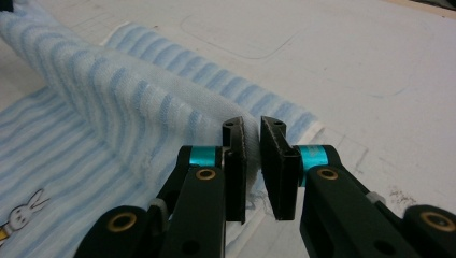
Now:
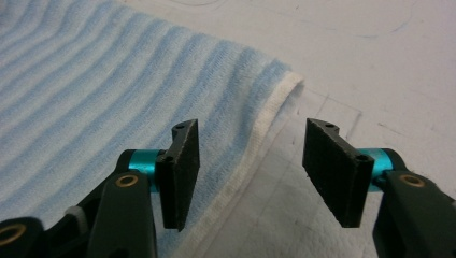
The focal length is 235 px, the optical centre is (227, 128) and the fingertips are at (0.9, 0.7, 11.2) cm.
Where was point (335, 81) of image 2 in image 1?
[350, 125]
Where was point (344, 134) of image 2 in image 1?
[354, 162]
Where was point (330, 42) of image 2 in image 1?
[348, 97]
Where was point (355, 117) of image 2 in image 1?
[363, 152]
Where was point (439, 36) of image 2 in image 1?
[427, 101]
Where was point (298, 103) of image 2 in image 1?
[323, 138]
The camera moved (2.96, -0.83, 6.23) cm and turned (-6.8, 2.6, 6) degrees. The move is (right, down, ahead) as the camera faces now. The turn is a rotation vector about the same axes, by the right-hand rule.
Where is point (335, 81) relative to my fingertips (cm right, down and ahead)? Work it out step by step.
Match in image 1: (350, 125)
Lens distortion: small
Corrected for the turn = (350, 125) rotated by (6.8, -2.6, -6) degrees = (336, 85)
Parallax in y = 85 - 81 = 4 px, too small to triangulate
Estimated depth ≈ 14.2 cm
Right of the camera = (x - centre x) * depth / focal length = (335 - 227) * 14.2 / 235 = 6.5 cm
Down from the camera = (y - centre y) * depth / focal length = (81 - 128) * 14.2 / 235 = -2.8 cm
From the fingertips = (right, down, depth) - fingertips = (6.5, -2.8, 14.2) - (0.9, 0.7, 11.2) = (5.6, -3.5, 3.0) cm
If I closed now, would that point be between the fingertips? no
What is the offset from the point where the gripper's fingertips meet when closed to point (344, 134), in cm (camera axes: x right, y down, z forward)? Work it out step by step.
Match in image 1: (354, 162)
Lens distortion: small
Corrected for the turn = (354, 162) rotated by (6.8, -2.6, -6) degrees = (341, 121)
Parallax in y = 121 - 134 = -13 px
Pixels from centre = 121 - 128 = -7 px
Depth = (focal length * move down - pixels from centre * move ahead) / parallax = (235 * (-0.83) - (-7) * 6.23) / (-13) = (-195.05 - (-43.61)) / (-13) = -151.44 / (-13) = 11.6 cm
Right of the camera = (x - centre x) * depth / focal length = (344 - 227) * 11.6 / 235 = 5.8 cm
Down from the camera = (y - centre y) * depth / focal length = (134 - 128) * 11.6 / 235 = 0.3 cm
From the fingertips = (right, down, depth) - fingertips = (5.8, 0.3, 11.6) - (0.9, 0.7, 11.2) = (4.9, -0.4, 0.4) cm
If I closed now, would that point be between the fingertips? maybe
